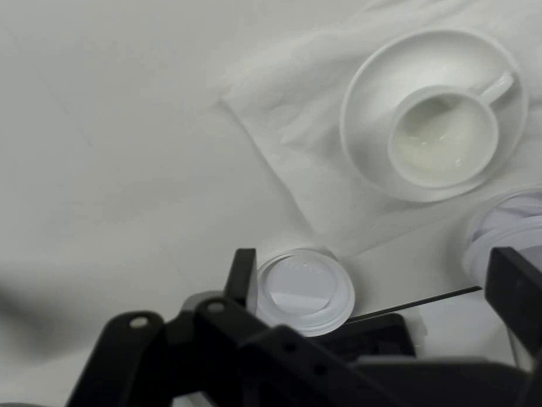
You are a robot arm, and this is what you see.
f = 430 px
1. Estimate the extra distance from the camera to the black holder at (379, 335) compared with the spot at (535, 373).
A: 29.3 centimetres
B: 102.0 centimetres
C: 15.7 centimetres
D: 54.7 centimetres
A
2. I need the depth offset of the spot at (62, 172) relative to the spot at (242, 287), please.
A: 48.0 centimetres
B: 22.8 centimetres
B
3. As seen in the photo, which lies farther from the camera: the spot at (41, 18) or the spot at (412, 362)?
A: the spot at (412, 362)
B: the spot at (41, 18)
B
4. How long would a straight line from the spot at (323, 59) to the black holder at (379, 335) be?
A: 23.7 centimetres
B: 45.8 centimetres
A
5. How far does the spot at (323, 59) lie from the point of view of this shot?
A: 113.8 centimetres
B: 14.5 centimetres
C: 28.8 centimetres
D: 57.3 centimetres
C
